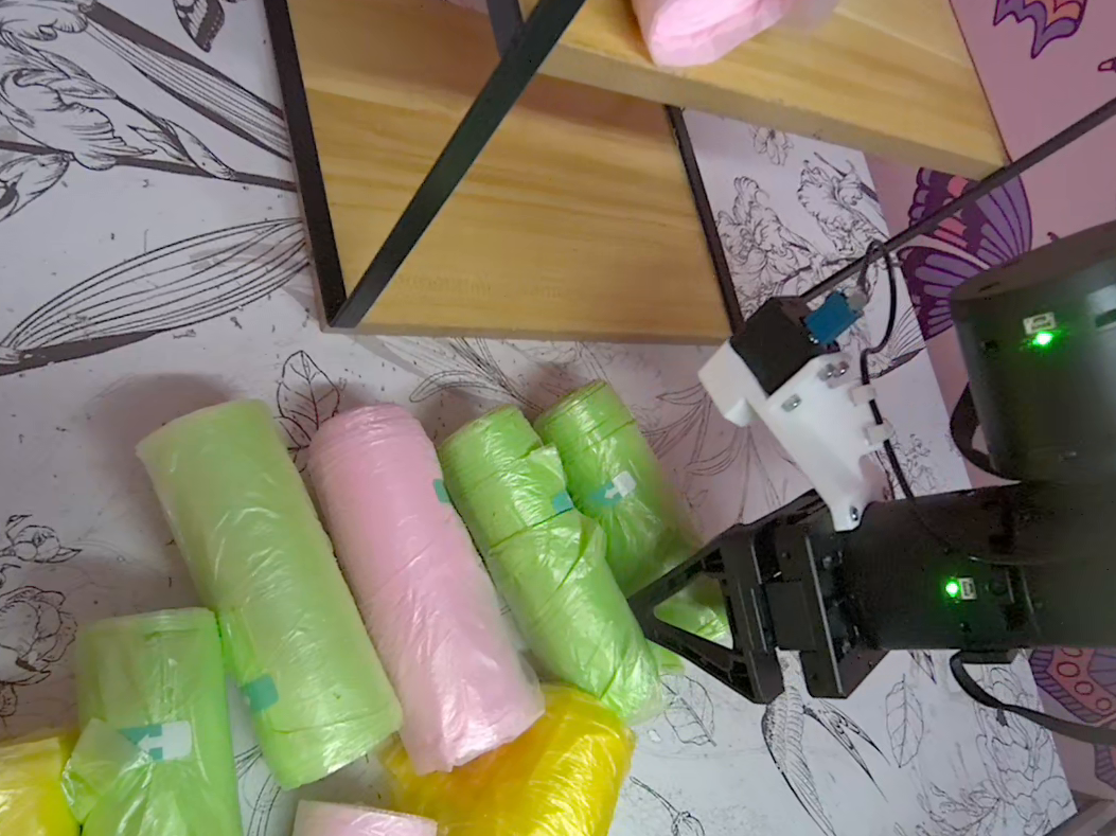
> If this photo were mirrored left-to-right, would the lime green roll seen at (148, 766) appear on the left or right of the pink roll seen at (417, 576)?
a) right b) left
a
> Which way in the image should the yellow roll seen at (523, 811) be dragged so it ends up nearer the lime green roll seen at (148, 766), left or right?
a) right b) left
b
